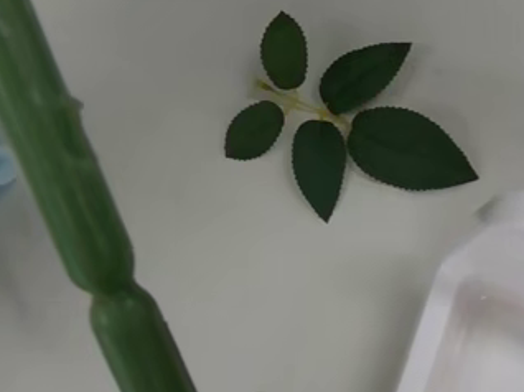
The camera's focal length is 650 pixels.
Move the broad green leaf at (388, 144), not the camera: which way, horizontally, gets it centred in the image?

left

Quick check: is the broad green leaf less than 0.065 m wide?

Yes.

